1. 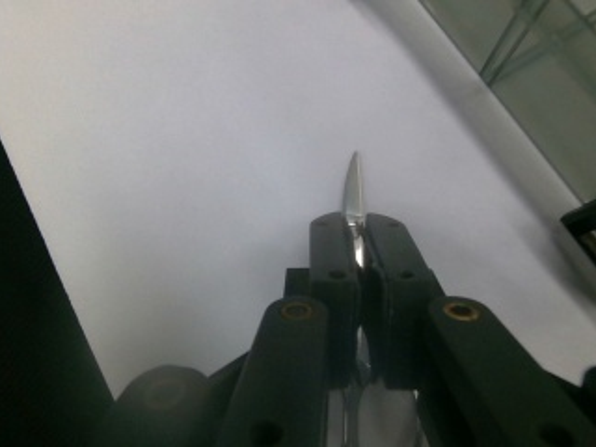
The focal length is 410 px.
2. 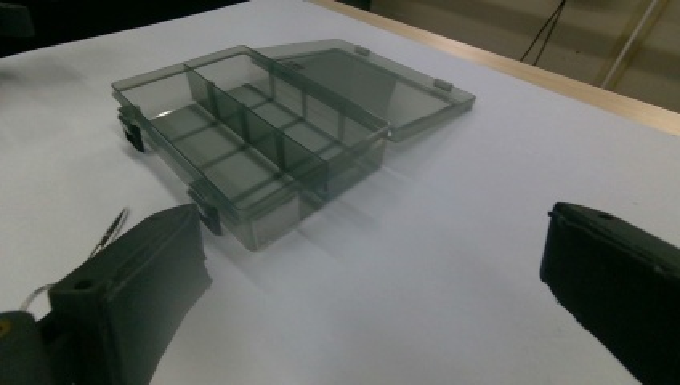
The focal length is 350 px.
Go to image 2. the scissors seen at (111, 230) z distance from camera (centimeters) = 22.7
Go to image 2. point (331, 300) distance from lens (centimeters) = 19.8
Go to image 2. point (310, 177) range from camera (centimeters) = 21.7
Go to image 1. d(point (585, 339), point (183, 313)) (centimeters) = 11.3
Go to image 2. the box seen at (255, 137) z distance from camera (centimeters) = 28.0
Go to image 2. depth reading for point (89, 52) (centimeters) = 42.5
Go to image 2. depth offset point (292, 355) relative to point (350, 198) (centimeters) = -8.1
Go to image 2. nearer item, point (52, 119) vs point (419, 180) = point (419, 180)
